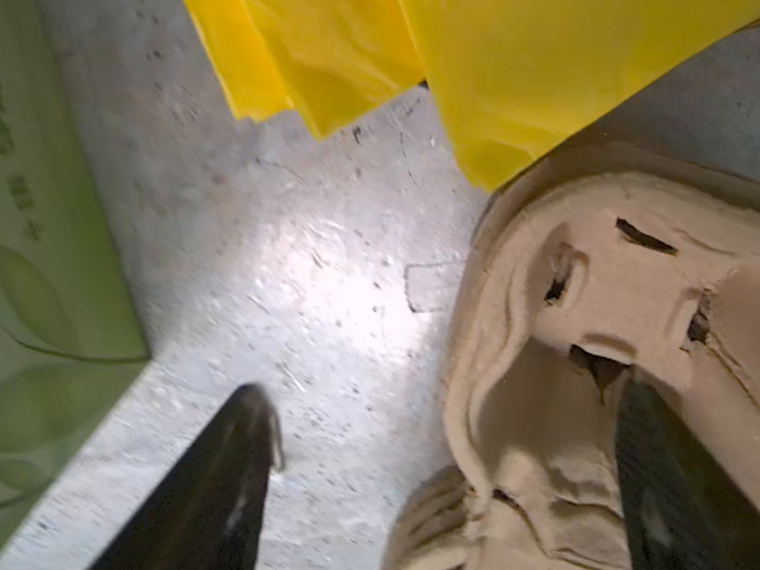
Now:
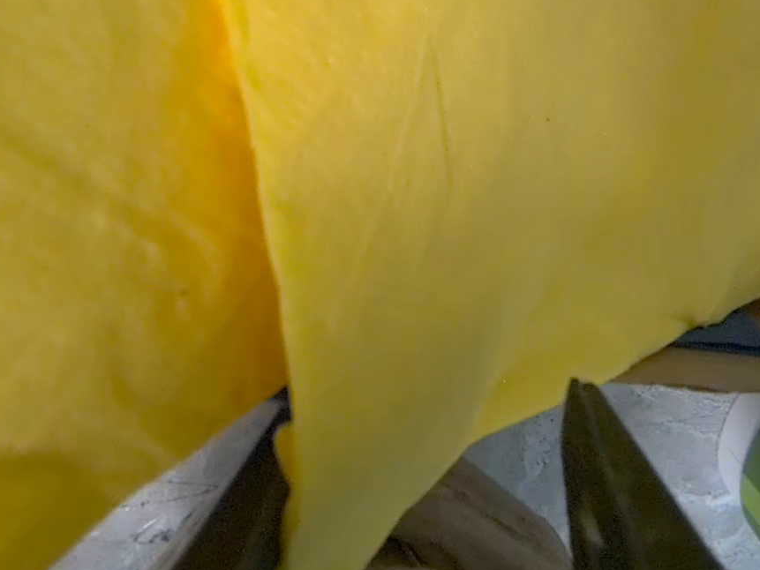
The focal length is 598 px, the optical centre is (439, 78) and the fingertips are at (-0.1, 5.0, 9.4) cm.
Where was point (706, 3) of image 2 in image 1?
out of view
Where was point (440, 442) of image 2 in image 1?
[580, 93]
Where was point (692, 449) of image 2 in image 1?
out of view
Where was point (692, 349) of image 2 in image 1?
out of view
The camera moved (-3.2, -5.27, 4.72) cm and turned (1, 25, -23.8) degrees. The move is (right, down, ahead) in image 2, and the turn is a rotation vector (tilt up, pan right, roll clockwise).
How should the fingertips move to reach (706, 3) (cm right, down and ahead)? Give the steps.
Match in image 1: out of view, so can't triangulate
Depth ≈ 12.9 cm
Right of the camera = (x - centre x) · depth / focal length = (706 - 439) · 12.9 / 598 = 5.8 cm
Down from the camera = (y - centre y) · depth / focal length = (3 - 78) · 12.9 / 598 = -1.6 cm
From the fingertips = (right, down, depth) - fingertips = (5.8, -1.6, 12.9) - (-0.1, 5.0, 9.4) = (5.9, -6.6, 3.5) cm
Between the fingers? no
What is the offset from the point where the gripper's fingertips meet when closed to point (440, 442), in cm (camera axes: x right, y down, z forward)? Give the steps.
Match in image 1: (580, 93)
Lens distortion: small
Corrected for the turn = (580, 93) rotated by (-1, -25, 23.8) degrees = (302, 105)
Shift in y = 105 - 442 = -337 px
Pixels from centre = 105 - 78 = 27 px
Depth = (focal length · move down - pixels from centre · move ahead) / shift = (598 · (-5.27) - 27 · 4.72) / (-337) = (-3151.46 - 127.44) / (-337) = -3278.9 / (-337) = 9.7 cm
Right of the camera ≈ 0.0 cm
Down from the camera ≈ 5.6 cm
From the fingertips = (right, down, depth) - fingertips = (0.0, 5.6, 9.7) - (-0.1, 5.0, 9.4) = (0.1, 0.6, 0.3) cm
Between the fingers? yes
